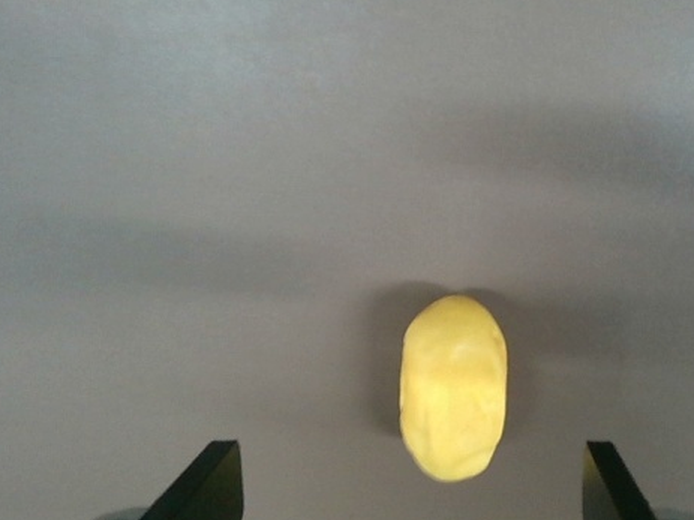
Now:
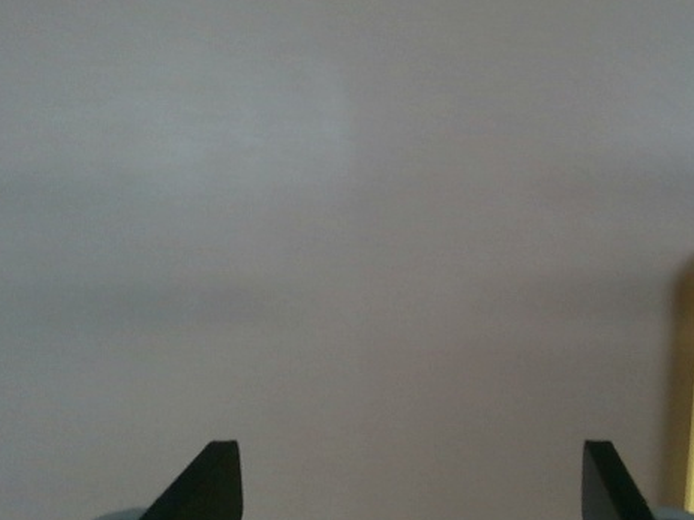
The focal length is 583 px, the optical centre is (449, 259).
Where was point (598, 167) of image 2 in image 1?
out of view
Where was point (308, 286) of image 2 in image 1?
[361, 258]
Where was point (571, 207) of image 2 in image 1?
out of view
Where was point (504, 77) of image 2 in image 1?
out of view
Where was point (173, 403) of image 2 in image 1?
[115, 413]
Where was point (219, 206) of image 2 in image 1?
[224, 102]
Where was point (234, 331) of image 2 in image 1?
[228, 315]
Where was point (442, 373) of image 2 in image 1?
[552, 413]
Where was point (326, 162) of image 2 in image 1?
[424, 51]
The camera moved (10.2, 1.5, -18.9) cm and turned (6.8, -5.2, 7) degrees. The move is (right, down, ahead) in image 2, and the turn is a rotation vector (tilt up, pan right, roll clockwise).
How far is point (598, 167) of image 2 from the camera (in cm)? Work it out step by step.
In image 1: out of view, so can't triangulate
Depth ≈ 45.0 cm
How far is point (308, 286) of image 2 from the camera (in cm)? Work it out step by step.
In image 1: (361, 258)
Lens distortion: small
Without the rotation = (361, 258) rotated by (-6.8, 5.2, -7) degrees = (419, 335)
Parallax in x = 419 - 308 = 111 px
Pixels from centre = 419 - 449 = -30 px
Depth = (focal length * move right - pixels from centre * move ahead) / parallax = (583 * 10.2 - (-30) * (-18.9)) / 111 = (5946.6 - 567) / 111 = 5379.6 / 111 = 48.5 cm
